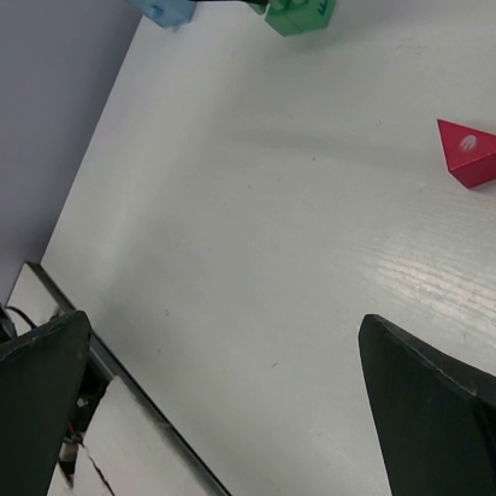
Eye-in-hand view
How far am I from the held green block at pixel (x=302, y=7), measured at the fingertips?
[a] 24.6 inches
[b] 15.2 inches
[c] 9.4 inches
[d] 39.7 inches
Answer:
b
